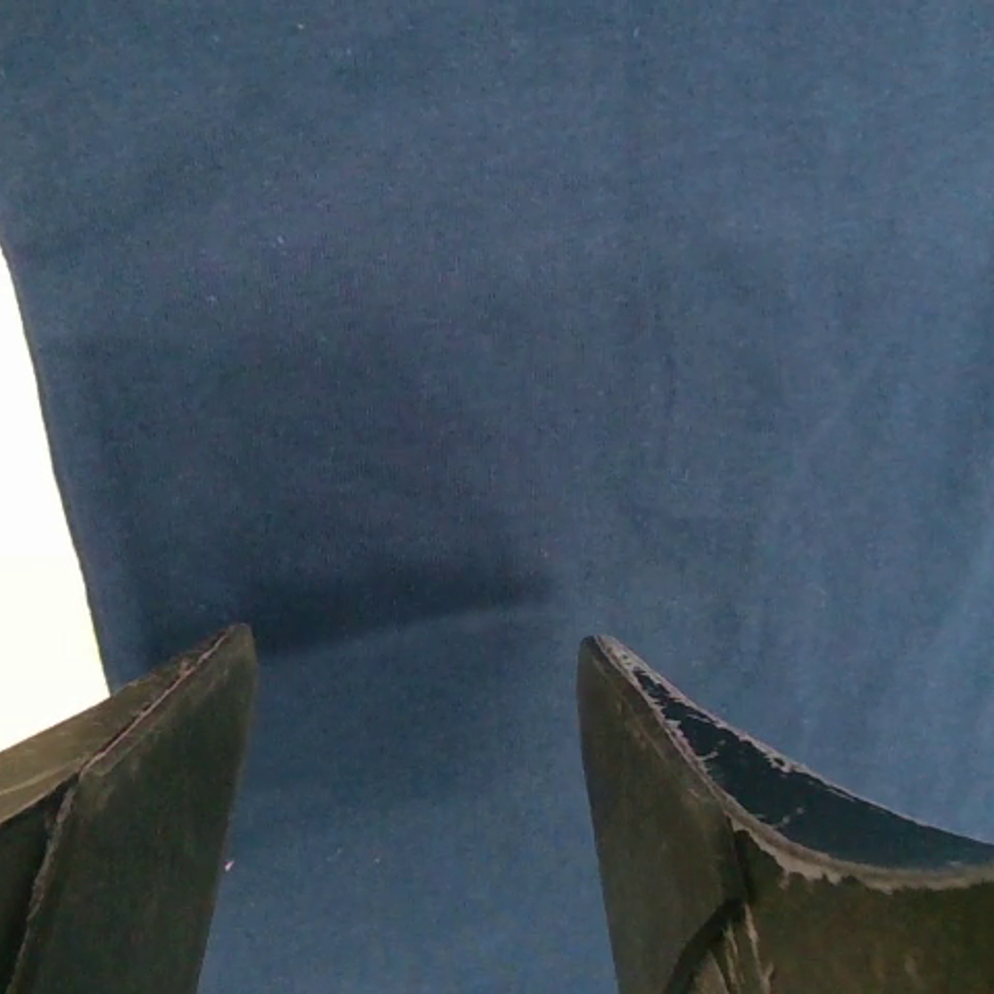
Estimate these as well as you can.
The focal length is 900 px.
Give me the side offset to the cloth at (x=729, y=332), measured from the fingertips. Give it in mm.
right 53 mm

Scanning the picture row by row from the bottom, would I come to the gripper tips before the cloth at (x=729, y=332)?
yes

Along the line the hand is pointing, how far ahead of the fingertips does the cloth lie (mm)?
42 mm

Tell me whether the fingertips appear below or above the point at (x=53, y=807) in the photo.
above

